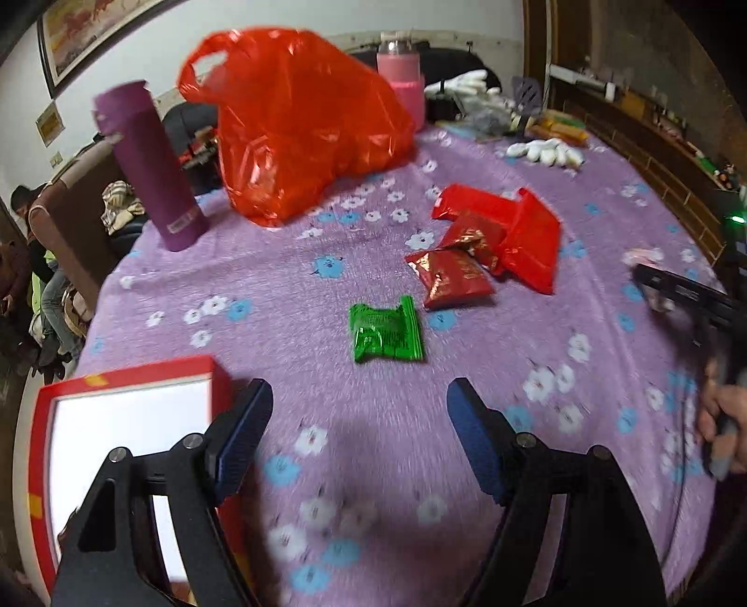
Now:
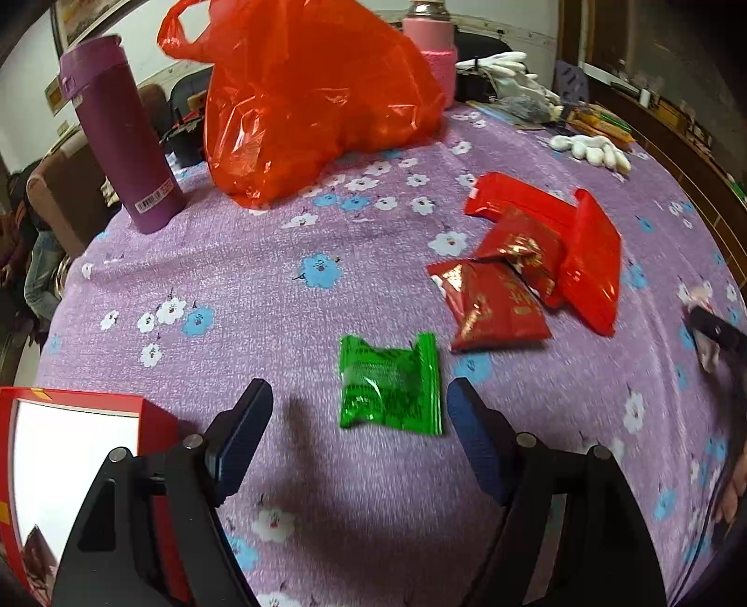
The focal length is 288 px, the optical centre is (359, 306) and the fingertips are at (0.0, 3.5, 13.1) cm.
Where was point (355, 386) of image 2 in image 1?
[362, 330]
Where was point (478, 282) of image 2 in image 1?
[439, 262]
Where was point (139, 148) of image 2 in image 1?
[169, 180]
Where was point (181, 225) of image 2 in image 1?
[209, 242]
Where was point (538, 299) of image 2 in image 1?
[487, 271]
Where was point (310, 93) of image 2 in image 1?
[309, 133]
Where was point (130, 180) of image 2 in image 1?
[162, 207]
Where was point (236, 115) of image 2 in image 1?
[250, 152]
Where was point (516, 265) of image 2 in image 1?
[469, 250]
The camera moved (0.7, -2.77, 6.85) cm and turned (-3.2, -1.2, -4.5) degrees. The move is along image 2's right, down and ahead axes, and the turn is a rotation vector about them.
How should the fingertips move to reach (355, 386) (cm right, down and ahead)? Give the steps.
In image 1: (362, 330)
Lens distortion: small
Without the rotation = (362, 330) rotated by (3.2, 1.2, 4.5) degrees = (367, 314)
Parallax in y = 314 - 386 = -72 px
Pixels from centre = 314 - 306 = 8 px
Depth = (focal length · move down - pixels from centre · move ahead) / parallax = (288 · (-2.77) - 8 · 6.85) / (-72) = (-797.76 - 54.8) / (-72) = -852.56 / (-72) = 11.8 cm
Right of the camera = (x - centre x) · depth / focal length = (355 - 359) · 11.8 / 288 = -0.2 cm
Down from the camera = (y - centre y) · depth / focal length = (386 - 306) · 11.8 / 288 = 3.3 cm
Offset = (right, down, depth) - fingertips = (-0.2, 3.3, 11.8) - (0.0, 3.5, 13.1) = (-0.2, -0.2, -1.3) cm
Is that point where the fingertips would close? yes
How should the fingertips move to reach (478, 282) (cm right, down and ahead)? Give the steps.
In image 1: (439, 262)
Lens distortion: small
Without the rotation = (439, 262) rotated by (3.2, 1.2, 4.5) degrees = (450, 252)
Parallax in y = 252 - 282 = -30 px
Pixels from centre = 252 - 306 = -54 px
Depth = (focal length · move down - pixels from centre · move ahead) / parallax = (288 · (-2.77) - (-54) · 6.85) / (-30) = (-797.76 - (-369.9)) / (-30) = -427.86 / (-30) = 14.3 cm
Right of the camera ≈ 6.3 cm
Down from the camera ≈ -1.2 cm
Offset = (right, down, depth) - fingertips = (6.3, -1.2, 14.3) - (0.0, 3.5, 13.1) = (6.3, -4.7, 1.2) cm
Is that point where the fingertips would close? no
